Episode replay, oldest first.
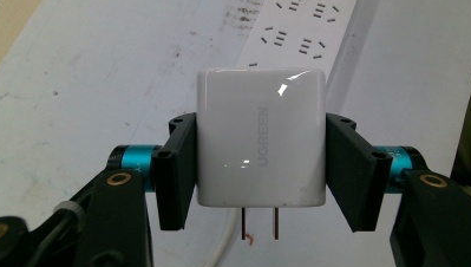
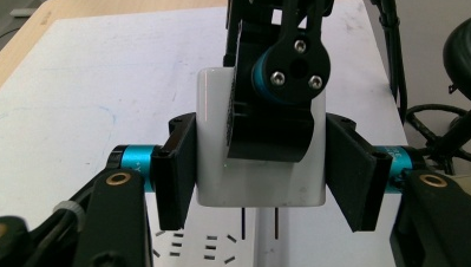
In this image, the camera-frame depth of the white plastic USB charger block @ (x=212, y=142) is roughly 8.6 cm.
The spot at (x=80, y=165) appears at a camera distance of 26.3 cm.
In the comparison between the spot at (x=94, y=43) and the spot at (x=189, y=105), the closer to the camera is the spot at (x=189, y=105).
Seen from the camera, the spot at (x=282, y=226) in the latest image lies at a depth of 20.6 cm.
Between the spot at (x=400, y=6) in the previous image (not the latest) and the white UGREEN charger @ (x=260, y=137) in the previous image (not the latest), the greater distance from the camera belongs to the spot at (x=400, y=6) in the previous image (not the latest).
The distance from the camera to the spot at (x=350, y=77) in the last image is 28.1 cm.
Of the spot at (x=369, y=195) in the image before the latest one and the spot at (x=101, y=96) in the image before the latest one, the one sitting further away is the spot at (x=101, y=96) in the image before the latest one.
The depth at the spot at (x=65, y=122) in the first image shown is 28.1 cm.
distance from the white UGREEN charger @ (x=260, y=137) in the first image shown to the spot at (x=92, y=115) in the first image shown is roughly 26.0 cm
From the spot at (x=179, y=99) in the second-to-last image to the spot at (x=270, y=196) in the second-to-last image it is 21.2 cm.
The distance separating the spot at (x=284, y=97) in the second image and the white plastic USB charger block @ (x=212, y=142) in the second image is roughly 2.8 cm.
